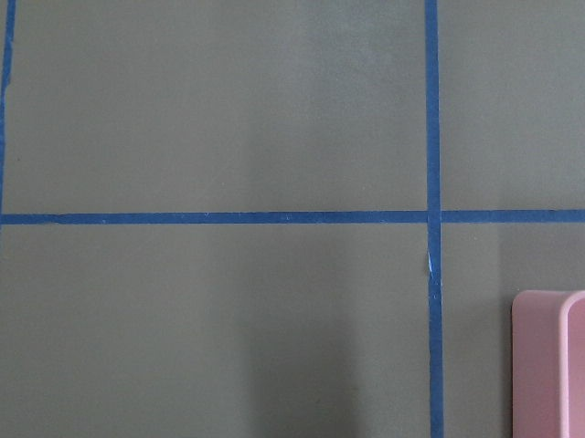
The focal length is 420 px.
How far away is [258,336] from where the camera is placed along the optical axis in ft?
1.175

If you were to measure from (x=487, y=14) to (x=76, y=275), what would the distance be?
1.389ft

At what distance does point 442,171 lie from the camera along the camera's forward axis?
34.5cm

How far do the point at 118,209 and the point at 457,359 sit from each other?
31.7 cm

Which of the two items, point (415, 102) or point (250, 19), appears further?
point (250, 19)

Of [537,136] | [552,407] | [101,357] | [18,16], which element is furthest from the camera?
[18,16]

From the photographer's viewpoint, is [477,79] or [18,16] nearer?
[477,79]

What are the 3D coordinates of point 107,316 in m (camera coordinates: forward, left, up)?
(0.379, 0.167, -0.089)

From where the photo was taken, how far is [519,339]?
306mm

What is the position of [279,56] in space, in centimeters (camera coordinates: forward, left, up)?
(37.2, 1.3, 14.3)

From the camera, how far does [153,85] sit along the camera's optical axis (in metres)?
0.388

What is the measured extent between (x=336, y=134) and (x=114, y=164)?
205 mm

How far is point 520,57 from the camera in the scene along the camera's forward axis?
0.341 metres

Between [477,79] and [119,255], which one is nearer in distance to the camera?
[477,79]

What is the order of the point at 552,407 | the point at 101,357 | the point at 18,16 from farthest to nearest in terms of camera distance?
the point at 18,16, the point at 101,357, the point at 552,407

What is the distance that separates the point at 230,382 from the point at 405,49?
0.318 meters

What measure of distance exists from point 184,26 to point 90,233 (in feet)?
0.684

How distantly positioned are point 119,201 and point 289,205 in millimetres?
157

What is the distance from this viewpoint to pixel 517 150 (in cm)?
33.7

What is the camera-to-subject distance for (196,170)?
37.6 centimetres

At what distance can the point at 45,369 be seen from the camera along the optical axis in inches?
15.15

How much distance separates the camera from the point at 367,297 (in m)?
0.347

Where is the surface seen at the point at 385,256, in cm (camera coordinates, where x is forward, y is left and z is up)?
(34.7, -7.5, -3.2)
